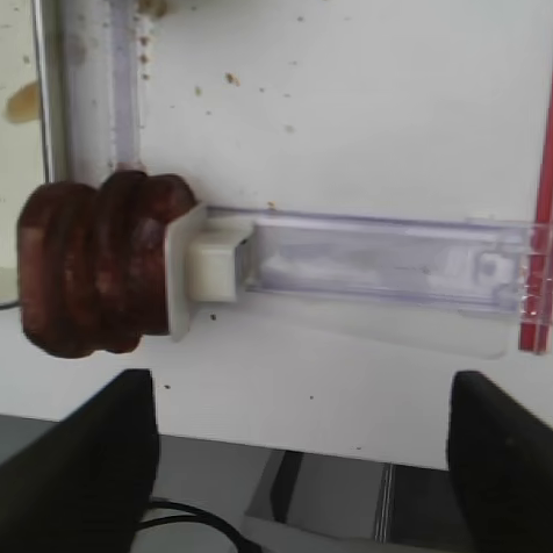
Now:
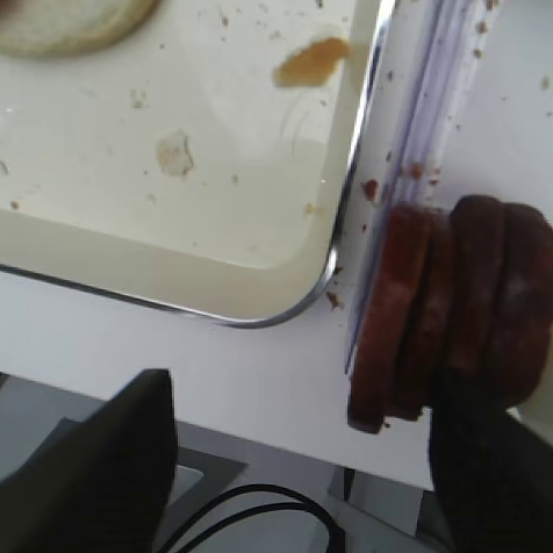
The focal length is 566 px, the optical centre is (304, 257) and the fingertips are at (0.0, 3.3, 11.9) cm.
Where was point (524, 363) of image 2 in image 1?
[155, 280]
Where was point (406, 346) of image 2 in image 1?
[57, 278]
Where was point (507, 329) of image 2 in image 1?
[137, 257]
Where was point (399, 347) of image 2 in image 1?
[50, 279]
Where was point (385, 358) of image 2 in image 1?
[33, 285]
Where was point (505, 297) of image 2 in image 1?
[132, 235]
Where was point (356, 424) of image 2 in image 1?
[43, 348]
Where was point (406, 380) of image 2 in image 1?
[71, 307]
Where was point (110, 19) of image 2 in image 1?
out of view
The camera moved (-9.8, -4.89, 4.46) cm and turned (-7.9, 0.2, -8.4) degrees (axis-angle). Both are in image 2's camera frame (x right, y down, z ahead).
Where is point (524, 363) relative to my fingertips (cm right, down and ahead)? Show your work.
In image 1: (155, 280)
Lens distortion: small
Corrected for the turn = (155, 280) rotated by (7.9, -0.2, 8.4) degrees = (156, 180)
Disparity in x = 156 - 524 = -368 px
Pixels from centre = 156 - 304 = -148 px
Depth = (focal length * move right - pixels from centre * move ahead) / disparity = (566 * (-9.8) - (-148) * 4.46) / (-368) = (-5546.8 - (-660.08)) / (-368) = -4886.72 / (-368) = 13.3 cm
Right of the camera = (x - centre x) * depth / focal length = (524 - 304) * 13.3 / 566 = 5.2 cm
Down from the camera = (y - centre y) * depth / focal length = (363 - 257) * 13.3 / 566 = 2.5 cm
Offset = (right, down, depth) - fingertips = (5.2, 2.5, 13.3) - (0.0, 3.3, 11.9) = (5.2, -0.8, 1.4) cm
If I closed now, would that point be between the fingertips? no
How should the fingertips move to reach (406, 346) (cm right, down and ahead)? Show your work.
In image 1: (57, 278)
Lens distortion: small
Corrected for the turn = (57, 278) rotated by (7.9, -0.2, 8.4) degrees = (58, 163)
Disparity in x = 58 - 406 = -348 px
Pixels from centre = 58 - 304 = -246 px
Depth = (focal length * move right - pixels from centre * move ahead) / disparity = (566 * (-9.8) - (-246) * 4.46) / (-348) = (-5546.8 - (-1097.16)) / (-348) = -4449.64 / (-348) = 12.8 cm
Right of the camera = (x - centre x) * depth / focal length = (406 - 304) * 12.8 / 566 = 2.3 cm
Down from the camera = (y - centre y) * depth / focal length = (346 - 257) * 12.8 / 566 = 2.0 cm
Offset = (right, down, depth) - fingertips = (2.3, 2.0, 12.8) - (0.0, 3.3, 11.9) = (2.3, -1.3, 0.9) cm
If I closed now, would that point be between the fingertips? maybe
